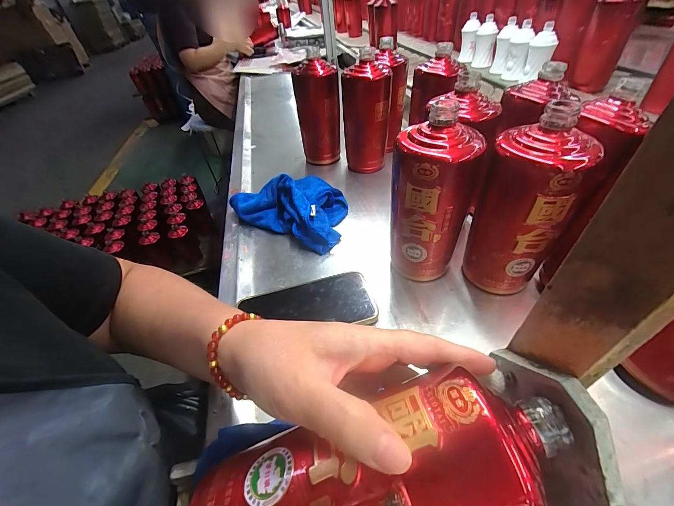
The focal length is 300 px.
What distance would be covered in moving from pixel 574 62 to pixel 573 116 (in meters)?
0.66

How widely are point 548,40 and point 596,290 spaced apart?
2.494ft

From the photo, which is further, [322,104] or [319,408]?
[322,104]

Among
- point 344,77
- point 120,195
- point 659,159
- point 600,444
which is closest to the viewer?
point 659,159

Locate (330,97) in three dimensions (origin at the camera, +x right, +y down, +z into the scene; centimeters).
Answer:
(-1.2, -28.2, 54.0)

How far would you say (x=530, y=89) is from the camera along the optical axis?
1.152 feet

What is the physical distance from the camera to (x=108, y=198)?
1347 mm

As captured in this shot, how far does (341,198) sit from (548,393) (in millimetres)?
402

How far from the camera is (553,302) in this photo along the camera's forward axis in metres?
0.16

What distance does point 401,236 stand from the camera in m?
0.34

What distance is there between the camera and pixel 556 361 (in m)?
0.17

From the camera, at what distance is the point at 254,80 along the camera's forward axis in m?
1.13

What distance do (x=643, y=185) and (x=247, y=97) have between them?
1.13 m

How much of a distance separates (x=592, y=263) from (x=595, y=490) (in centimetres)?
11.2

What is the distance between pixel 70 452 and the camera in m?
0.17

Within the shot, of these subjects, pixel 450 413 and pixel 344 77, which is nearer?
pixel 450 413

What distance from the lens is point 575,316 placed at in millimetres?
149

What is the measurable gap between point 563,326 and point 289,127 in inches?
37.08

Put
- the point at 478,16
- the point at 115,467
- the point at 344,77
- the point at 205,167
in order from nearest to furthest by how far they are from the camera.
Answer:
the point at 115,467 < the point at 344,77 < the point at 478,16 < the point at 205,167

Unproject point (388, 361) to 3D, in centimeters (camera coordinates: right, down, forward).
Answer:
(3.1, 6.5, 17.8)

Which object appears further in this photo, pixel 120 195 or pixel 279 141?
pixel 120 195

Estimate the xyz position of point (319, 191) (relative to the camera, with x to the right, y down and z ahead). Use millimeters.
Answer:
(-30, -102, 492)

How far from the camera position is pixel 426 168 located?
0.877 ft
